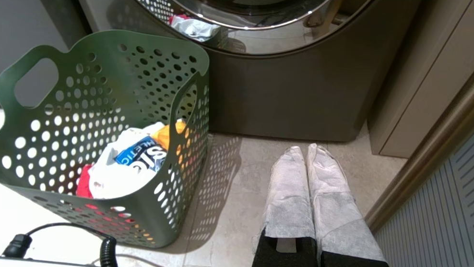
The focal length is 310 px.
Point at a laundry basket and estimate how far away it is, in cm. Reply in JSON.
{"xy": [132, 83], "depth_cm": 75.6}
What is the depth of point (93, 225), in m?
0.58
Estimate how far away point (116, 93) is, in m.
0.75
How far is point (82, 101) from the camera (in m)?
0.66
